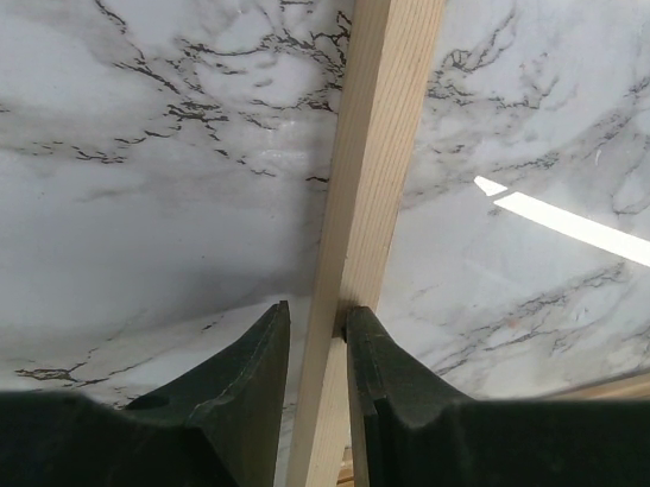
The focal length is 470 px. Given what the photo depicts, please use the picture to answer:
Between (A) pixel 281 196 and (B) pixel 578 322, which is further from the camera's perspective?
(B) pixel 578 322

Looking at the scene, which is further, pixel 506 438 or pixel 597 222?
pixel 597 222

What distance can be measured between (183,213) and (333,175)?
45 millimetres

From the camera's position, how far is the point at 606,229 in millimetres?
211

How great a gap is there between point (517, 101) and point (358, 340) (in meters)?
0.104

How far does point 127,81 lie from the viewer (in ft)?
0.373

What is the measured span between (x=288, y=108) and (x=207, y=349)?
0.085 meters

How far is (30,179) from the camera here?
0.116 m

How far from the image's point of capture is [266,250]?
0.150 metres

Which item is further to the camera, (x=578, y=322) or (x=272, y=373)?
(x=578, y=322)

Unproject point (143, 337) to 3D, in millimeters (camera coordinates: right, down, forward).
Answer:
(-58, 30, 149)

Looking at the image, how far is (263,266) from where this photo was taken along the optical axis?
153 mm

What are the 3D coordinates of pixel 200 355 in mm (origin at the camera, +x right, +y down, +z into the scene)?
(-43, 39, 161)

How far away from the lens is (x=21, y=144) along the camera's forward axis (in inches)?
4.41

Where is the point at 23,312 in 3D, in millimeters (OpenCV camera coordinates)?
(-84, 19, 131)

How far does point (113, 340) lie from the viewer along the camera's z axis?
14.5cm

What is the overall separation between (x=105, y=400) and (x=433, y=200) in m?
0.131

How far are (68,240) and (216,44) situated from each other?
0.065m

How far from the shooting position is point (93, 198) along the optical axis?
0.123 metres

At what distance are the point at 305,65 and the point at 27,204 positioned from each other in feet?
0.262

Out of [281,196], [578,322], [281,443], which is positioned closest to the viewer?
[281,196]

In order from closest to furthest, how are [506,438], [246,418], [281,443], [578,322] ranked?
[506,438]
[246,418]
[281,443]
[578,322]

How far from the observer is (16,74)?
105 millimetres
